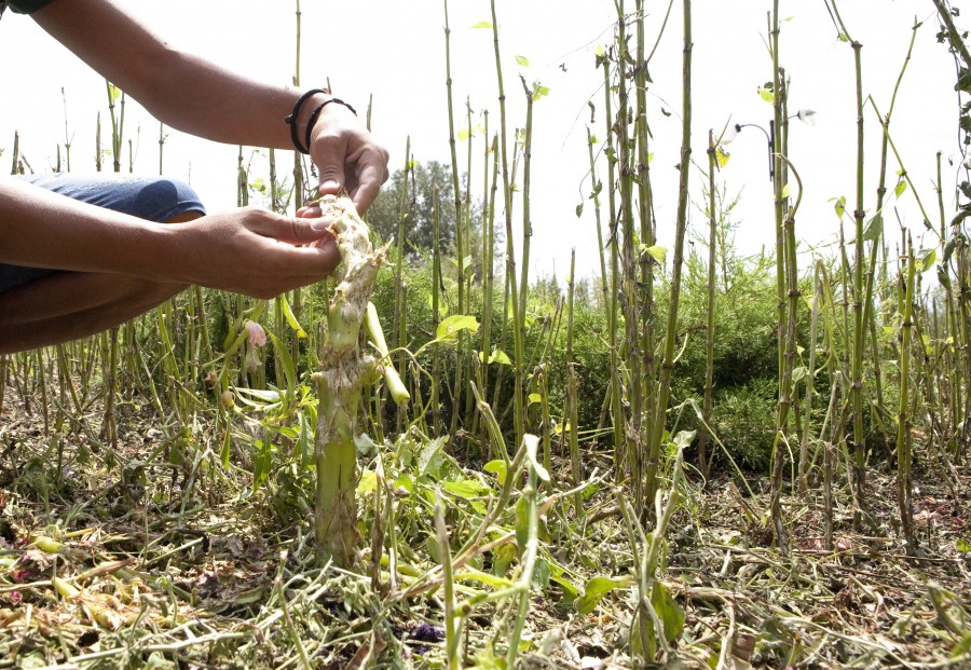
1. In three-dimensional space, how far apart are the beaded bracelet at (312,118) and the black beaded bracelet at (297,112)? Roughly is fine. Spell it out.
three centimetres
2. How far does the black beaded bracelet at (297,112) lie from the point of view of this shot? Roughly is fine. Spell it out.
one hundred two centimetres
